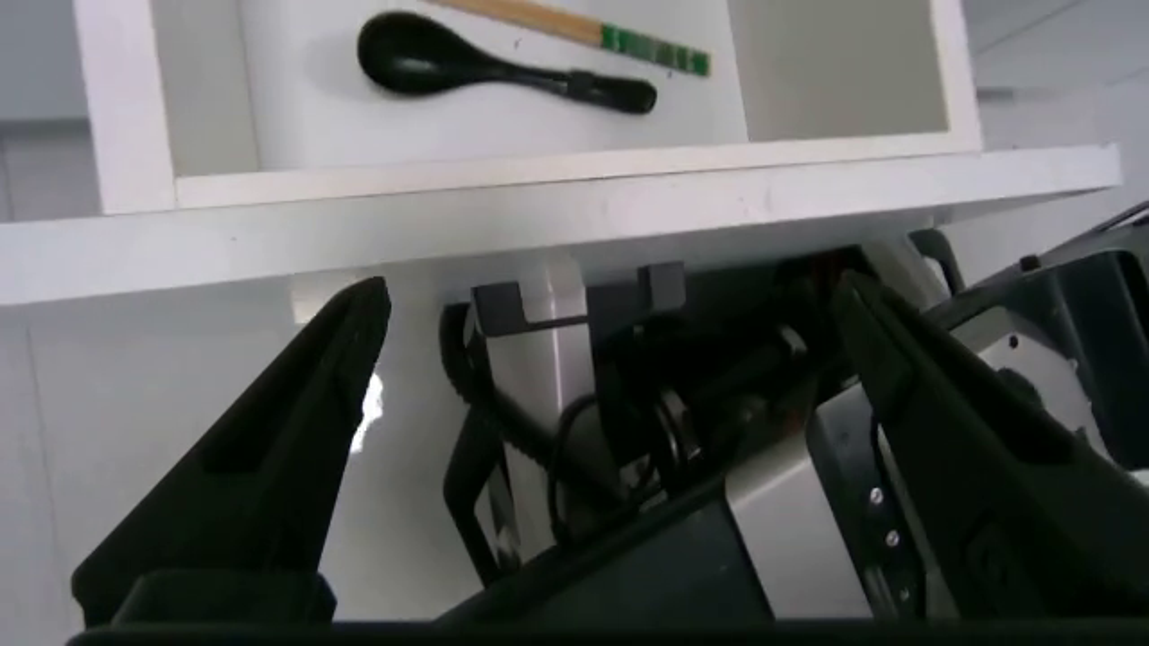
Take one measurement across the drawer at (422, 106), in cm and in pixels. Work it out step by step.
Real size ≈ 33.2 cm
Opposite edges: (88, 106), (975, 106)
Size in the image = 975 - 88 = 887 px
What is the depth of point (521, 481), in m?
0.460
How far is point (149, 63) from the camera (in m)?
0.179
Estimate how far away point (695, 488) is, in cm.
25.2
